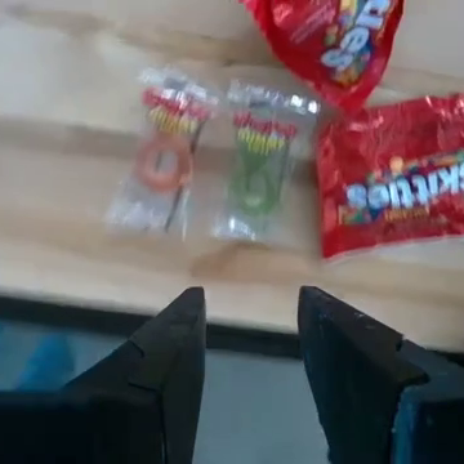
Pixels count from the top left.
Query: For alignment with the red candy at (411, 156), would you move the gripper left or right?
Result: Right!
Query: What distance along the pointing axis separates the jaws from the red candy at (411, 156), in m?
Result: Looks like 0.085 m.
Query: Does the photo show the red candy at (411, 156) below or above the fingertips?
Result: The red candy at (411, 156) appears above the fingertips in the photo.
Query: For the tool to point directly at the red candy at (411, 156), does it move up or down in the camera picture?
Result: Shift up.
